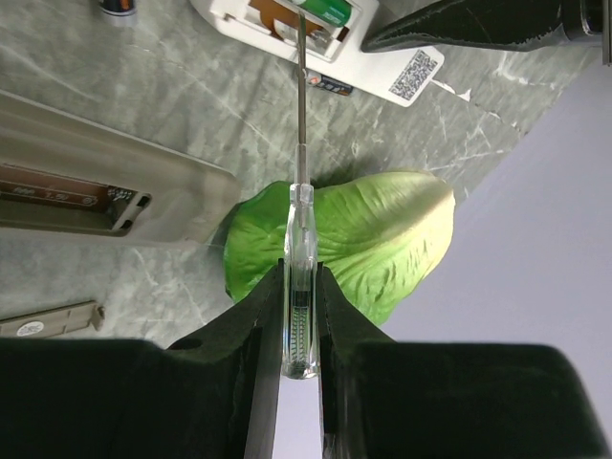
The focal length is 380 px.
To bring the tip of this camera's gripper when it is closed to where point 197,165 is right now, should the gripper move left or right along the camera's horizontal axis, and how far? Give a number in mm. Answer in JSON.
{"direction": "left", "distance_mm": 46}

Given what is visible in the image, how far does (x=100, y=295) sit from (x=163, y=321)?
0.074 meters

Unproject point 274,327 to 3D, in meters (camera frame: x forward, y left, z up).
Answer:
(0.103, 0.010, -0.027)

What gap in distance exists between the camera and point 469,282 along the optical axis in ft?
2.116

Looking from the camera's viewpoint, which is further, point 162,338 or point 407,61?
point 162,338

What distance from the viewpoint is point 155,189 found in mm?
148

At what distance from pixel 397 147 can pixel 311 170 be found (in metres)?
0.094

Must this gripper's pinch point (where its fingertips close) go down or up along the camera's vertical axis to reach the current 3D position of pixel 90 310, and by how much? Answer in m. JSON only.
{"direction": "down", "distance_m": 0.028}

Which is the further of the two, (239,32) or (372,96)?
(372,96)

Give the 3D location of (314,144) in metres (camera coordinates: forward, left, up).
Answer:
(0.233, -0.001, 0.051)

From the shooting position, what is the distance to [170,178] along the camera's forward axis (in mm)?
153

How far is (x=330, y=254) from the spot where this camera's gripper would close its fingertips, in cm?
7.6

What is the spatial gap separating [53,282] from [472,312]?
24.60 inches

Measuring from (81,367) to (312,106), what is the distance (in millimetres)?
190

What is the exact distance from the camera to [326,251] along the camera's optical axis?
22.3 centimetres

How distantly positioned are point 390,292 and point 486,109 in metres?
0.238

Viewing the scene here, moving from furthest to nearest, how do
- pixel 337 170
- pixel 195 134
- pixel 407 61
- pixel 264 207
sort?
pixel 337 170
pixel 264 207
pixel 407 61
pixel 195 134

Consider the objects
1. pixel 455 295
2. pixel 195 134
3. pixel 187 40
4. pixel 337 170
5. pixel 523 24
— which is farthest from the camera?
pixel 455 295

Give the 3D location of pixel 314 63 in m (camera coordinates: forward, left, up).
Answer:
(0.157, 0.000, 0.068)

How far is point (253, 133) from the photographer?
191mm

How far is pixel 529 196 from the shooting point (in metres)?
0.582

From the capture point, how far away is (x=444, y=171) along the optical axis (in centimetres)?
42.9

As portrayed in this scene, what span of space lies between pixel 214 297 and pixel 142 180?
0.175 m

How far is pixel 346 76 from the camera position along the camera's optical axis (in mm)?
172

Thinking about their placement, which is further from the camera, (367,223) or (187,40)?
(367,223)

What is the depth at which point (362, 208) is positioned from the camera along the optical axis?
0.786ft

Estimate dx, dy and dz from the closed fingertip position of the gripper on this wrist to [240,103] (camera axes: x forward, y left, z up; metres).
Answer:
(0.023, 0.028, 0.075)
